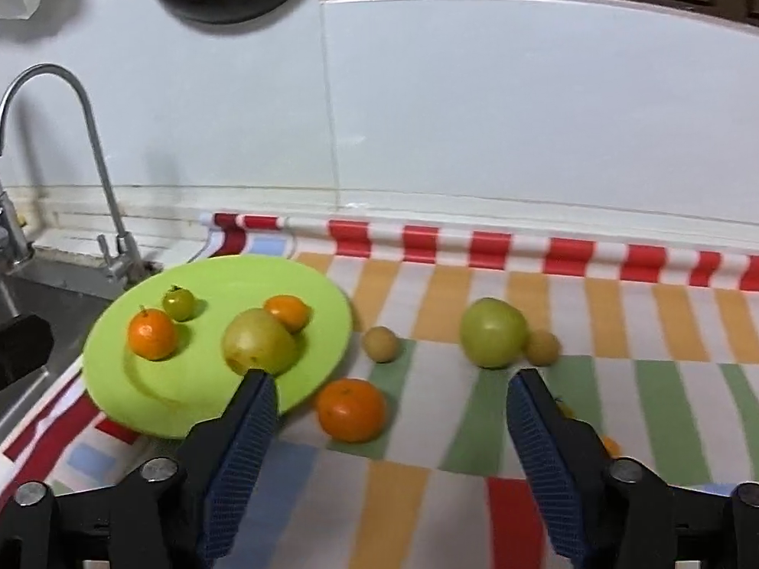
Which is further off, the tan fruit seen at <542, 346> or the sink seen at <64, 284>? the sink
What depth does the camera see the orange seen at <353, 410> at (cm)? ~26.1 cm
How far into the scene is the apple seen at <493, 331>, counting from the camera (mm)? ~306 mm
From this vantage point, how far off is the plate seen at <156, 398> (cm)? ~28.9 cm
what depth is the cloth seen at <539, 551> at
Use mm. ~200 mm
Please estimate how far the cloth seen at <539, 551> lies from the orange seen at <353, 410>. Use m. ~0.133 m
